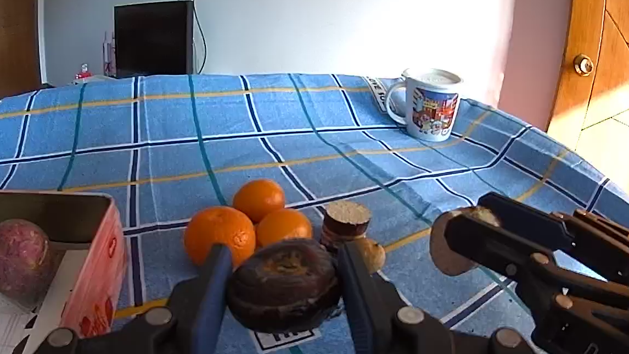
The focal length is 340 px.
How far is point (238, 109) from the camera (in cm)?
44.4
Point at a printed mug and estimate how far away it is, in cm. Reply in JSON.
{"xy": [432, 89], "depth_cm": 43.2}
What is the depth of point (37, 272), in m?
0.147
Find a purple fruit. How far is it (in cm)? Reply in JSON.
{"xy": [20, 268], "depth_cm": 13.9}
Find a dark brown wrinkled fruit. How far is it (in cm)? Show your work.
Pixel: (286, 288)
Edges: (229, 308), (335, 271)
Apparent span = √((335 - 229)² + (308 - 271)²) = 112 px
Physical span ≈ 3.6 cm
Depth = focal length × physical span / apparent span = 340 × 3.6 / 112 = 10.9 cm
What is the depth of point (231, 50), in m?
1.598
